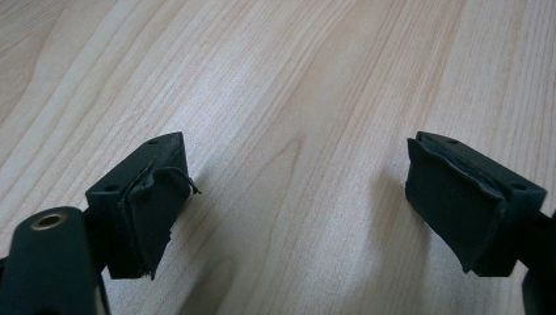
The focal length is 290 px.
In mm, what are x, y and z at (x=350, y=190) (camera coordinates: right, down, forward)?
(26, 12, 101)

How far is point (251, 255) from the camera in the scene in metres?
0.09

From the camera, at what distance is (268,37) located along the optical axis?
0.13 m

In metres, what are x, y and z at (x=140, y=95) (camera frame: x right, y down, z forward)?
(-0.057, -0.026, 0.117)

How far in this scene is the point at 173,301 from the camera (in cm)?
8.6

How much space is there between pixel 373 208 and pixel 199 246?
6.0 cm

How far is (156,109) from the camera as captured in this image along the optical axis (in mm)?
115

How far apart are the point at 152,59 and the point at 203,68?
0.078 feet

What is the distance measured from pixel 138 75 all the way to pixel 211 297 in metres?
0.09

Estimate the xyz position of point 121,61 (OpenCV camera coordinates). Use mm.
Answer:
(-69, -43, 125)

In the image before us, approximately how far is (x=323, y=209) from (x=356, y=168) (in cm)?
2.0

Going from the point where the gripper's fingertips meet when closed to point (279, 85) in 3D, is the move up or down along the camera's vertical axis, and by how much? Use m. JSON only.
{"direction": "up", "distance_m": 0.032}

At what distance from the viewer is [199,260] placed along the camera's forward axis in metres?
0.09

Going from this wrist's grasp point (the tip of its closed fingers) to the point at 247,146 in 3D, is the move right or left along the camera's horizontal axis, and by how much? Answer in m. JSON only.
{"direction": "left", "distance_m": 0.021}

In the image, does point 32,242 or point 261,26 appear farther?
point 261,26

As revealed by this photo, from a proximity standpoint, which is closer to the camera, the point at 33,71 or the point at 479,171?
the point at 479,171

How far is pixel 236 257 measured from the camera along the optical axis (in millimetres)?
91

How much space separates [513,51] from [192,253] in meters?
0.16

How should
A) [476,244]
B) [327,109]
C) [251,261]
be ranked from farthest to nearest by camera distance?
[327,109], [251,261], [476,244]

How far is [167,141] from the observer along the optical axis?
3.30 inches

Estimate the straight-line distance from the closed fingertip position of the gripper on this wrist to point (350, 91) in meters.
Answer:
0.04

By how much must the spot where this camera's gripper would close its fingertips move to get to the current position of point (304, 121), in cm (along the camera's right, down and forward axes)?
(0.1, -1.6, 0.1)

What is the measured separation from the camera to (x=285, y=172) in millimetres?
104

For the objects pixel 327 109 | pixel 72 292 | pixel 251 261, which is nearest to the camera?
pixel 72 292

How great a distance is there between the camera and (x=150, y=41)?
130 mm

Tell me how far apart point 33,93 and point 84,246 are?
0.10 m
